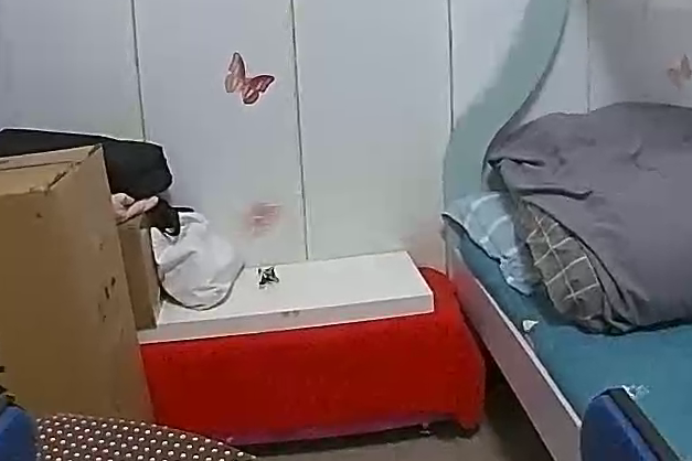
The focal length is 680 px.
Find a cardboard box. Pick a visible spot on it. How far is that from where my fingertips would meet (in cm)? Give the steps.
Where the fingertips would meet: at (315, 395), depth ≈ 12.9 cm
Cardboard box: at (136, 242), depth ≈ 147.7 cm
Forward = object depth − fingertip depth = 147.7 − 12.9 = 134.8 cm
Right of the fingertips ≈ -38.5 cm
Down from the fingertips ≈ 3.9 cm
Total distance = √(forward² + right² + down²) = √(134.8² + (-38.5)² + 3.9²) = 140.2 cm
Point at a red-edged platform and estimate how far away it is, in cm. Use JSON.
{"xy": [277, 386], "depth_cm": 152.2}
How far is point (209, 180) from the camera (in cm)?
176.0
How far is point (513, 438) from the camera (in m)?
1.586
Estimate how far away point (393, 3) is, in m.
1.664
